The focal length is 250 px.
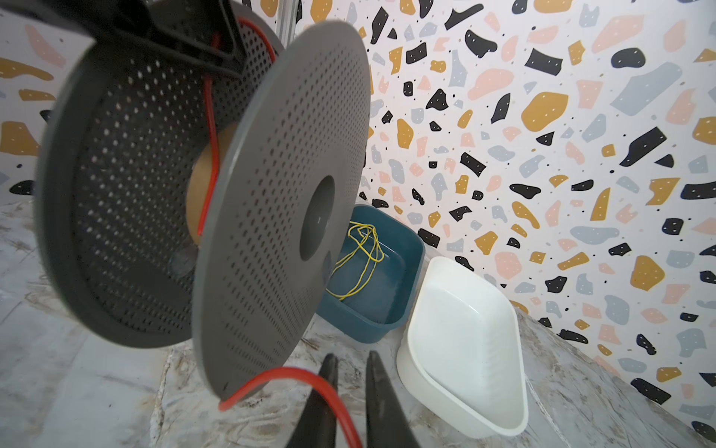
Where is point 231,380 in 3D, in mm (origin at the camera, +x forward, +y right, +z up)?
(104, -50, -62)

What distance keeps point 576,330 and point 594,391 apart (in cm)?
11.2

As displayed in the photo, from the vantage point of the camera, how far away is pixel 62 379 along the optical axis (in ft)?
0.784

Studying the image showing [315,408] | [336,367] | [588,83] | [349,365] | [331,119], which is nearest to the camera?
[315,408]

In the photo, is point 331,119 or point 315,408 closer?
point 315,408

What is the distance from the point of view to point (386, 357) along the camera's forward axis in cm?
36.5

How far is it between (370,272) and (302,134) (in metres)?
0.391

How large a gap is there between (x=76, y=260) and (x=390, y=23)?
59.5cm

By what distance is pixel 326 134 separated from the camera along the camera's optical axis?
12.7cm

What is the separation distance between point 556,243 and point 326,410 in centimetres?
59.4

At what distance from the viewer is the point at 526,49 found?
0.423 m

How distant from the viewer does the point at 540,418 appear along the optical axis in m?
0.378

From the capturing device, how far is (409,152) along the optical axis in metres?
0.581

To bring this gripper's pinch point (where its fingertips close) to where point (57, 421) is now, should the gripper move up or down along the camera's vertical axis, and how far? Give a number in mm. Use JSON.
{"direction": "down", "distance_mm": 113}

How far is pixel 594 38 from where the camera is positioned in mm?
382

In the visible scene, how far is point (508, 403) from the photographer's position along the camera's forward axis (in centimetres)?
32.8

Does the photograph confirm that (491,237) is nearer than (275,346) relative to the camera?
No

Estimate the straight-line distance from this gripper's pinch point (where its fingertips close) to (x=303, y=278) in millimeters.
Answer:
76

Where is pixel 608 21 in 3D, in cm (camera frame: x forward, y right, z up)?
(36.9, 37.5, 27.4)

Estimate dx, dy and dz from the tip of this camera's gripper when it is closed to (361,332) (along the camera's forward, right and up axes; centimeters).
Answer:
(24.5, 1.4, -8.9)

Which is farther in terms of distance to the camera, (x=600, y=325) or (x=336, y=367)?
(x=600, y=325)

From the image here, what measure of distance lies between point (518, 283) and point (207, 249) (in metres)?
0.650

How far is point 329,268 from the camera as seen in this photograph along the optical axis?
0.236 m

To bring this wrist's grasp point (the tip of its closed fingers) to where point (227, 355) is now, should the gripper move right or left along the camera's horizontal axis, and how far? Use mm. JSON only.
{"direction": "left", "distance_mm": 46}

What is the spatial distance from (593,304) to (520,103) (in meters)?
0.396

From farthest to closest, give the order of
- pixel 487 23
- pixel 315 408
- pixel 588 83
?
pixel 487 23, pixel 588 83, pixel 315 408

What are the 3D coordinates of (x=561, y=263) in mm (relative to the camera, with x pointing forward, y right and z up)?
(504, 420, -78)
